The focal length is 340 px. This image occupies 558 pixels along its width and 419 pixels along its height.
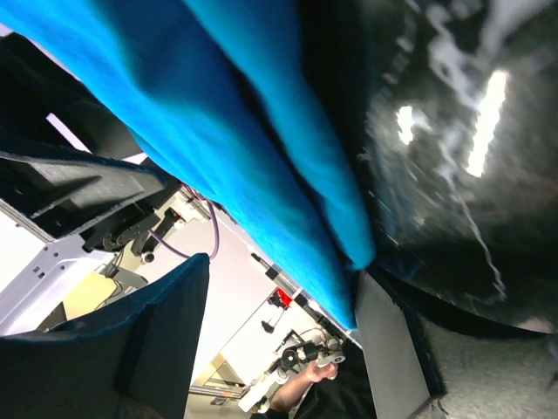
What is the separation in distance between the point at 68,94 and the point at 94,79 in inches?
5.55

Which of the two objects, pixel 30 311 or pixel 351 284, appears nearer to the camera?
pixel 351 284

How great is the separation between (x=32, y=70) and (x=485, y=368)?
282mm

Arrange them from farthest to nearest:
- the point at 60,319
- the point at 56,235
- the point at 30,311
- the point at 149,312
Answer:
the point at 60,319 → the point at 30,311 → the point at 56,235 → the point at 149,312

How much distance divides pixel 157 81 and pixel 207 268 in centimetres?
9.3

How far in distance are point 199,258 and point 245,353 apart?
9.225 feet

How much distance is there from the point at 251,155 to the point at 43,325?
806 mm

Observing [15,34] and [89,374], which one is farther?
[15,34]

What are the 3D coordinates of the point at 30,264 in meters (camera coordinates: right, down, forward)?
(-0.315, 0.065, 0.423)

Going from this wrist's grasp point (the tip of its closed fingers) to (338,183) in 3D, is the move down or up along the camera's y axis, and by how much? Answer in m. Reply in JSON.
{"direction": "up", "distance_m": 0.026}

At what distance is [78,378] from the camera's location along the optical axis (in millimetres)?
56

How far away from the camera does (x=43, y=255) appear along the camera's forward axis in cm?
42.4

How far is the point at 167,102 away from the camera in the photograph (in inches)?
2.60

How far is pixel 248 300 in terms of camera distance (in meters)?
2.60

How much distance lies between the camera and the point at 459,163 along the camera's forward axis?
0.06m

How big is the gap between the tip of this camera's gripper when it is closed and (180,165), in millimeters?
65

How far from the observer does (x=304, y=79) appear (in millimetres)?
61

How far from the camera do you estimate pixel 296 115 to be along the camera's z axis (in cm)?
6.5

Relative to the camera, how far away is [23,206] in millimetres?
202

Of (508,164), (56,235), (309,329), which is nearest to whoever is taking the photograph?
(508,164)

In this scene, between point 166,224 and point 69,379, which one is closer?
point 69,379

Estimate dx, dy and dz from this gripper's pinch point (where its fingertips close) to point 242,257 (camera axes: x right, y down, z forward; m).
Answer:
(-0.301, 0.321, 2.463)

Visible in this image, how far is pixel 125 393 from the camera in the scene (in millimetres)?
69

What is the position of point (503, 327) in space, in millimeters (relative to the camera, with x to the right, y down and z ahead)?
(43, 22, 66)

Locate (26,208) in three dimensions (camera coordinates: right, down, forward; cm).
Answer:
(-15.5, -0.3, 20.4)

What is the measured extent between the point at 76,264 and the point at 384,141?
1.509 ft

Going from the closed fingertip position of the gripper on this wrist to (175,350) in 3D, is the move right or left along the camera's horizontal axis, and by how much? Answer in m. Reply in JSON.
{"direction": "left", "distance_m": 0.030}
